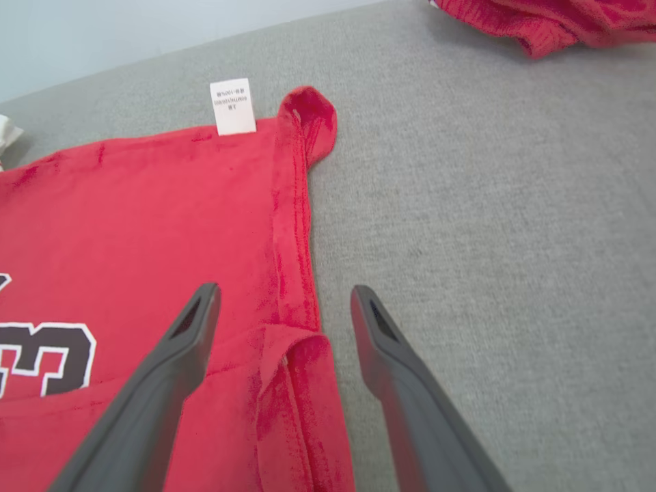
the white care label at (x=233, y=106) distance to camera - 22.0 centimetres
the surface at (x=76, y=106) distance from lens - 31.7 centimetres
the surface at (x=178, y=61) distance from lens - 33.0 centimetres
far object the surface at (x=432, y=219) vs the surface at (x=432, y=391) - The surface at (x=432, y=219)
closer to camera (the surface at (x=16, y=206) vs the surface at (x=446, y=270)) - The surface at (x=446, y=270)
the surface at (x=375, y=119) range from camera - 22.5 centimetres
